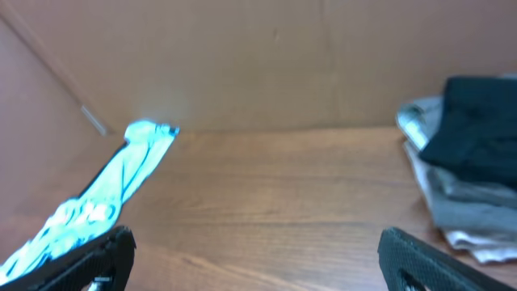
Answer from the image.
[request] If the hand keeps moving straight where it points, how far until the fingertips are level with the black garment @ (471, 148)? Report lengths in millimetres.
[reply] 239 mm
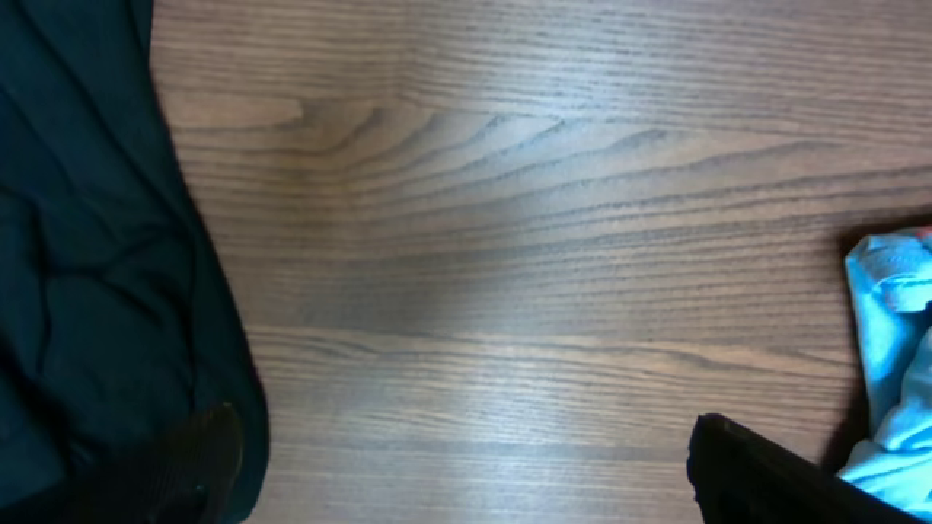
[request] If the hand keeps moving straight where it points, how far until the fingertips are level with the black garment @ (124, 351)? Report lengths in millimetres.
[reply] 136 mm
